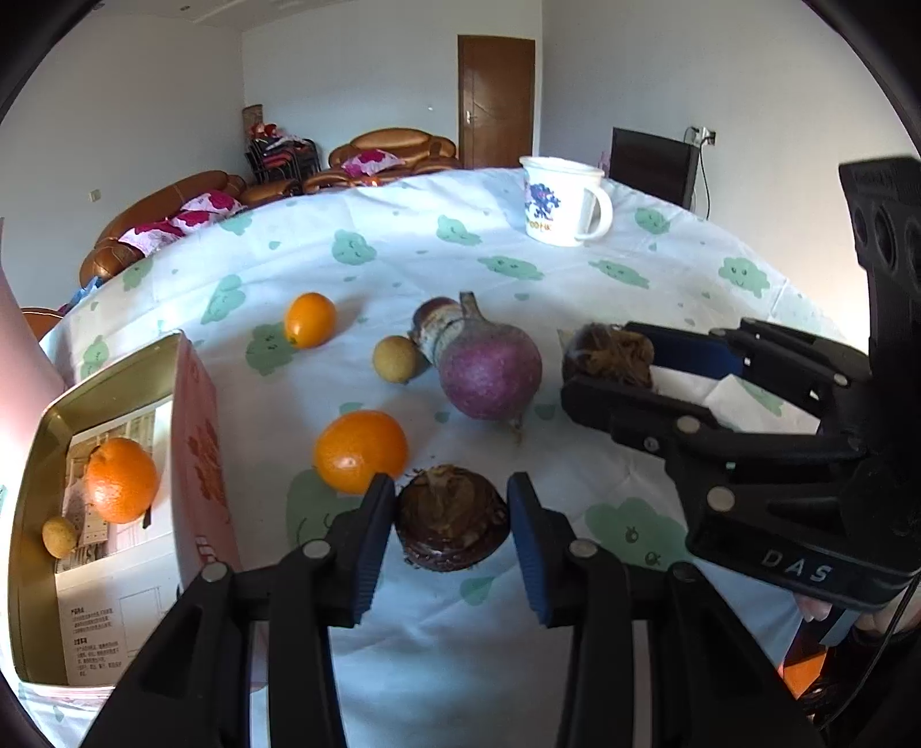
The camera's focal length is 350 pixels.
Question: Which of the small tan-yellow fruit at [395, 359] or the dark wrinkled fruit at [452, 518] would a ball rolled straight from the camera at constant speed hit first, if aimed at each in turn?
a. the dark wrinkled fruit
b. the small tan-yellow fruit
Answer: a

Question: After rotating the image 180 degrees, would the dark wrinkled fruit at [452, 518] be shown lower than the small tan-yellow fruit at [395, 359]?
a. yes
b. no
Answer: b

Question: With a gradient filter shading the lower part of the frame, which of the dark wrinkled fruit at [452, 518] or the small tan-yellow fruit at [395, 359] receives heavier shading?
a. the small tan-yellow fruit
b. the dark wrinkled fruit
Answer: b

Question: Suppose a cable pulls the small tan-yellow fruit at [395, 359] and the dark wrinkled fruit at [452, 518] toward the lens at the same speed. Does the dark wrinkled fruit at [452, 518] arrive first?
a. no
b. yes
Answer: b

